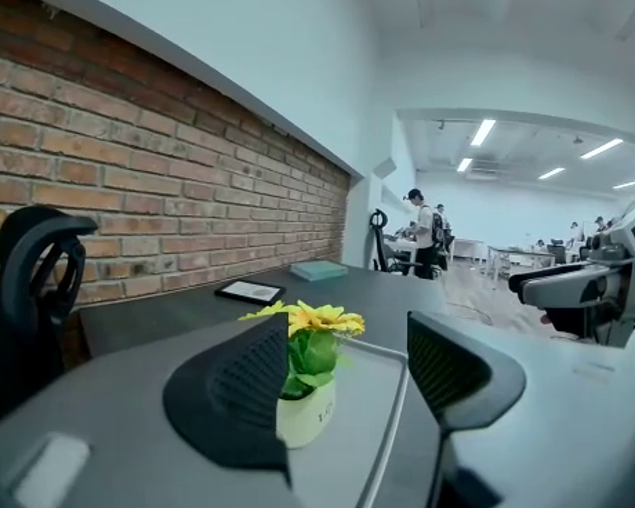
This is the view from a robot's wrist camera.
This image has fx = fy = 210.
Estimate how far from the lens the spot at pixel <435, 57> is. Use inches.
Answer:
45.7 in or so.
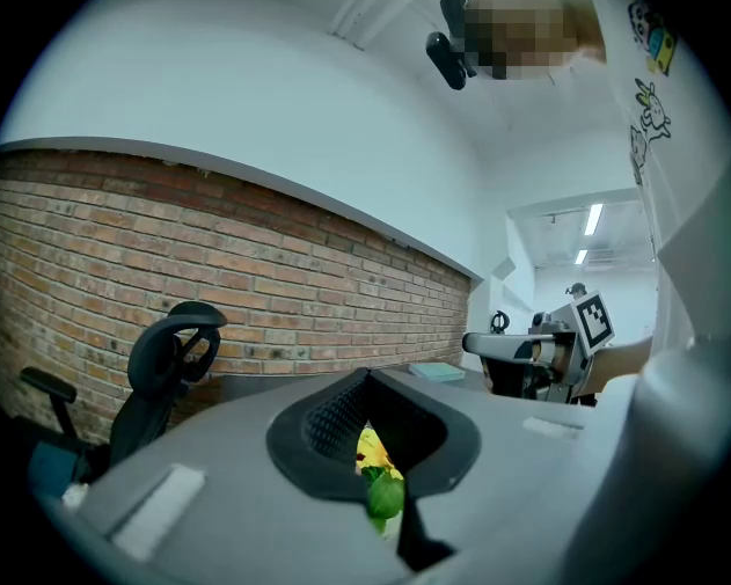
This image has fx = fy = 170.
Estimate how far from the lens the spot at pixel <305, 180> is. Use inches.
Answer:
19.3 in or so.
